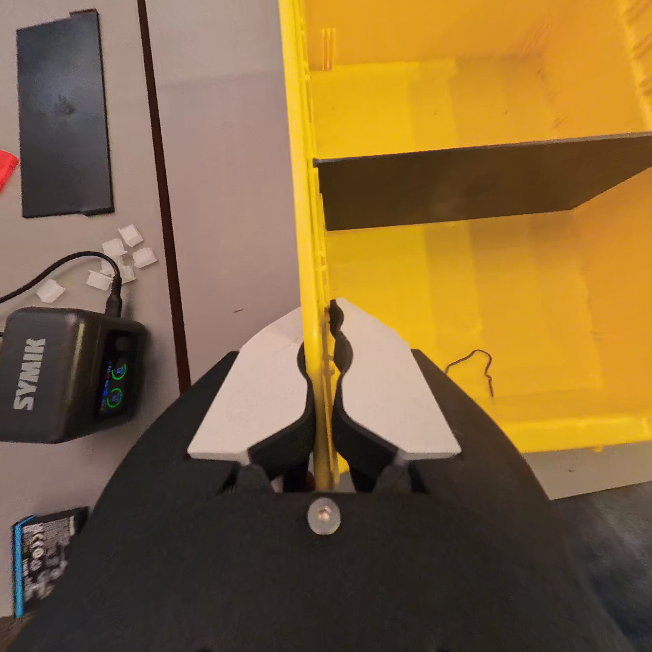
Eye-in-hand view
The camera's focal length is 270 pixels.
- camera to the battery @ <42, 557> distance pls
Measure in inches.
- 7.1in
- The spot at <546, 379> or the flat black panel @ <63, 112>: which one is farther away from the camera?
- The flat black panel @ <63, 112>
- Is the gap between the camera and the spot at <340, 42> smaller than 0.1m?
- No
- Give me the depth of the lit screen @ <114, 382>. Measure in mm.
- 179mm
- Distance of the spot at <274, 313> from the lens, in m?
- 0.203m
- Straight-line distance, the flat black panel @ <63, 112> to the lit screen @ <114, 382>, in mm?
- 243mm
